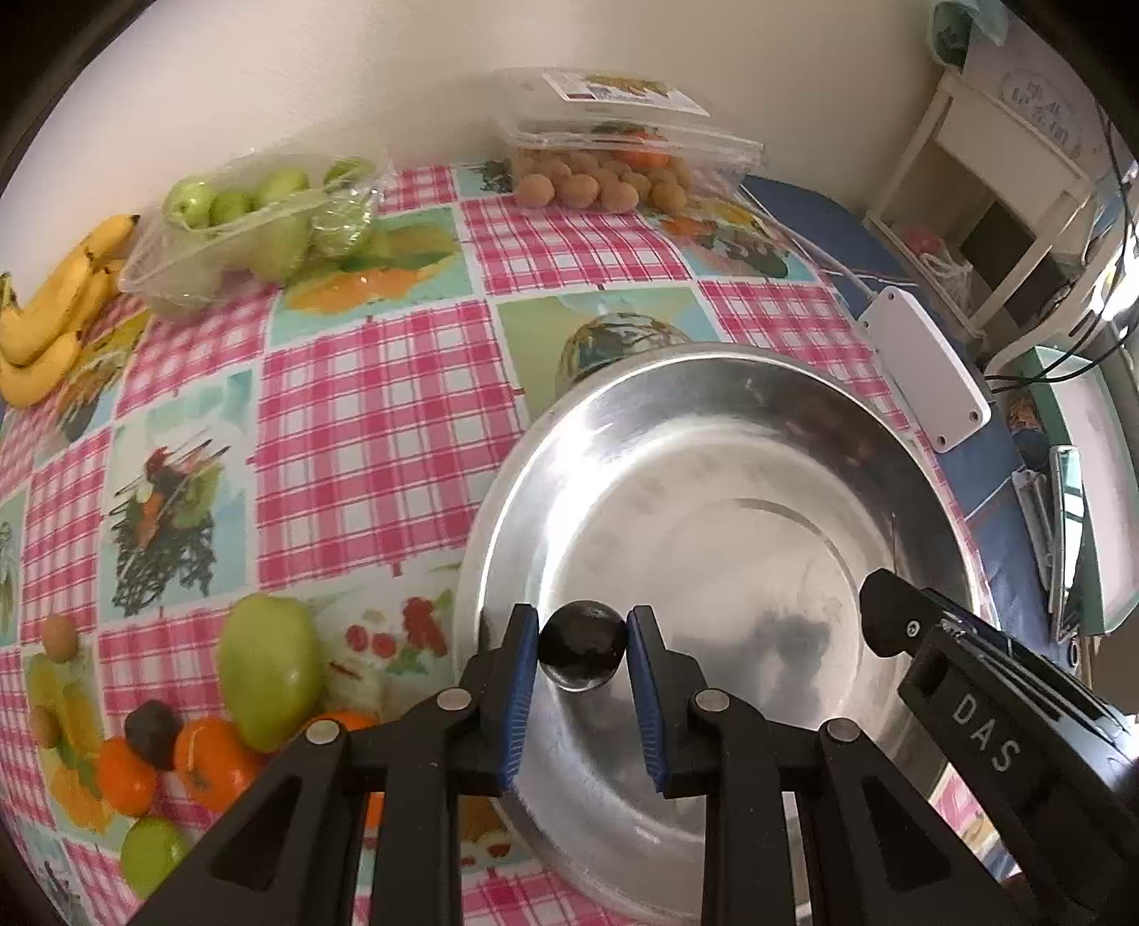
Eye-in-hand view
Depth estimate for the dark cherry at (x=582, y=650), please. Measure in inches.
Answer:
Roughly 4.5 inches
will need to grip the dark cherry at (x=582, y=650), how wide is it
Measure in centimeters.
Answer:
Roughly 2.4 centimeters
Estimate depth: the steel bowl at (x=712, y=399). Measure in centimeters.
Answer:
Roughly 18.1 centimeters
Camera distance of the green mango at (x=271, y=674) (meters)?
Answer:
Roughly 0.101 meters
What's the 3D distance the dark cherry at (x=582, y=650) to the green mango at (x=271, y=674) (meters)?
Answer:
Roughly 0.095 meters
